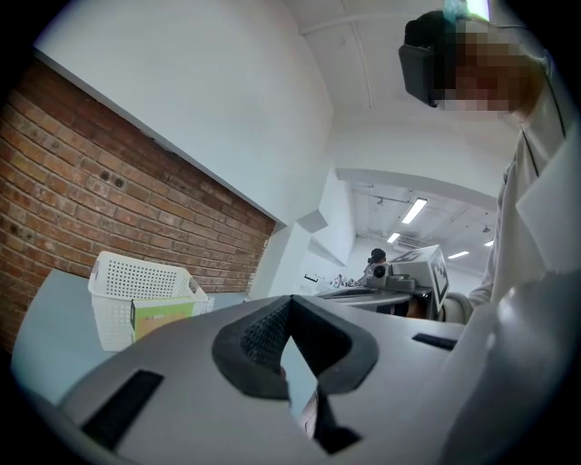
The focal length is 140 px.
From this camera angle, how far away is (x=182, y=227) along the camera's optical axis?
0.601 meters

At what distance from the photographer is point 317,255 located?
2402 millimetres

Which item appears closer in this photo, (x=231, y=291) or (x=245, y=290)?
(x=231, y=291)

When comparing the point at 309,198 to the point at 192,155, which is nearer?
the point at 192,155

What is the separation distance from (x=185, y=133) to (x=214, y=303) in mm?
899

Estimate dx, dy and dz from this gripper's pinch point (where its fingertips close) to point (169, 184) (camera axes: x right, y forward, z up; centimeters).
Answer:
(-57.5, 38.8, 26.8)

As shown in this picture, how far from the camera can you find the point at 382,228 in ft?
14.598

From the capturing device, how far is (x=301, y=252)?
1384 mm

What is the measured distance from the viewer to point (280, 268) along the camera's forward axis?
3.677ft

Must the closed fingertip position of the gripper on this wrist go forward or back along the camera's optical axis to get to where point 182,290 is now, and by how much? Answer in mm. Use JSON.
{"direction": "forward", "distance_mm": 357}

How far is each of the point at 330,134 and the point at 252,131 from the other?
1.235 metres

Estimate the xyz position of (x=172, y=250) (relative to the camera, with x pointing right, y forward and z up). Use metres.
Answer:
(-0.604, 0.572, -0.101)

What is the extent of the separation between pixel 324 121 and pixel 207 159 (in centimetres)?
149.0

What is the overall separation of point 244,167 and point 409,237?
600.3cm

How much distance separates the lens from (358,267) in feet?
17.159

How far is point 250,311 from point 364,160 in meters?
1.519

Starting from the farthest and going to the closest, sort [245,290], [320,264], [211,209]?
[320,264] → [245,290] → [211,209]

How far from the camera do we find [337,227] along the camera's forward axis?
2547 mm

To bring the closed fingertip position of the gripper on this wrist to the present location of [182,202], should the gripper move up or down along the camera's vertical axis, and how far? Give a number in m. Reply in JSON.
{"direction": "up", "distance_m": 0.192}

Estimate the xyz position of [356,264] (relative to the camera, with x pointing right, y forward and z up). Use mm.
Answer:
(2722, 5275, -1419)

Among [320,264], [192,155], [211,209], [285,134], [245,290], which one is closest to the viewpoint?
[192,155]

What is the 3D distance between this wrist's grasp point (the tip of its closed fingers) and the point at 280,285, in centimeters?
115.8

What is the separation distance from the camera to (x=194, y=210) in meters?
0.638

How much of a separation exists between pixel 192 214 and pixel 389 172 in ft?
5.092

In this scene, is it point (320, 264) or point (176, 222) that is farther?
point (320, 264)

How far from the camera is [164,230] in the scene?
20.65 inches

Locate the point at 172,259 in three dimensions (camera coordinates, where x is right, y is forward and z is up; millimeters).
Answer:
(-616, 579, -150)
